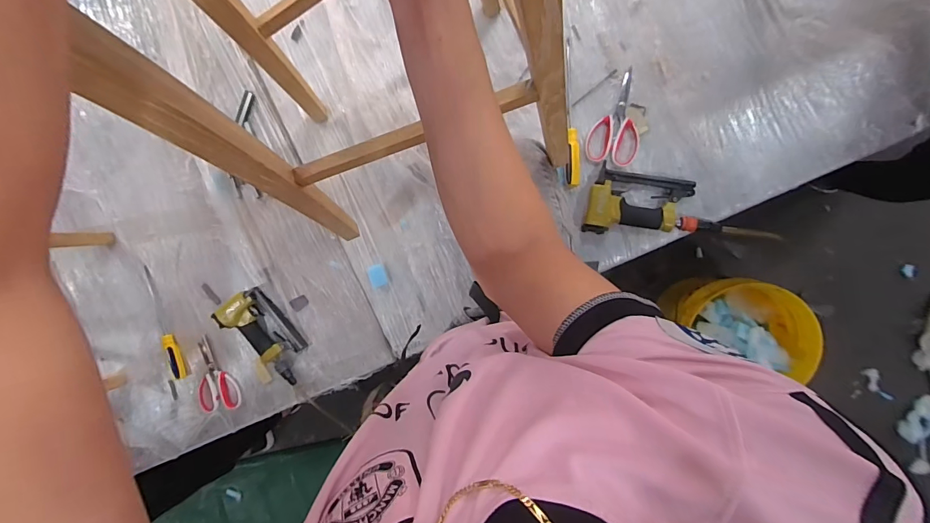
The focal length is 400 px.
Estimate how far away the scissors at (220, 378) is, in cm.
96.8
